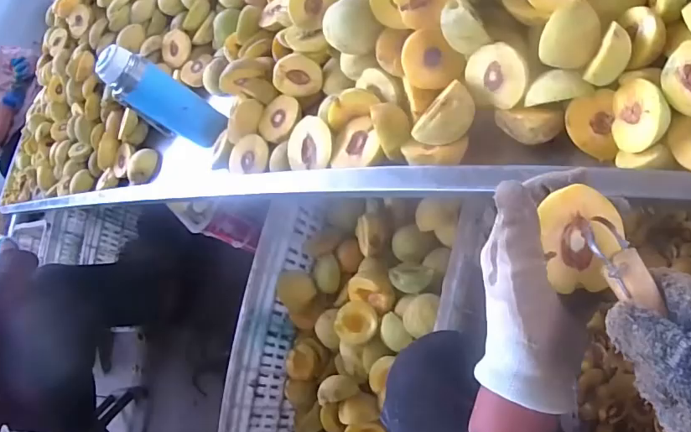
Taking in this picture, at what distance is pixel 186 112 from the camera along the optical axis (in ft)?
2.420

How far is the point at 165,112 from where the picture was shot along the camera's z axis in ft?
2.349

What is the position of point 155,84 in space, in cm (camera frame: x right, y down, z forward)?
(-28.5, -18.9, 69.4)

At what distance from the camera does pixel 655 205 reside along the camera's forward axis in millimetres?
624

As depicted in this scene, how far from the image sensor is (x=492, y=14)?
51.3 centimetres

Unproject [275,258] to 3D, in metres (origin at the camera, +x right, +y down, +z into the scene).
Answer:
(-0.115, 0.066, 0.836)

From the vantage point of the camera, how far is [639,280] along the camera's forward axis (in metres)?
0.245

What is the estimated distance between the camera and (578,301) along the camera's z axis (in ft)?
0.918

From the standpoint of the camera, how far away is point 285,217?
0.853m

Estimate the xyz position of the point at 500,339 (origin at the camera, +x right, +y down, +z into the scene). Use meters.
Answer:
(0.090, 0.073, 0.287)

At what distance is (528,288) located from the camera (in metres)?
0.265

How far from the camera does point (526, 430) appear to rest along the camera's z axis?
0.276 metres
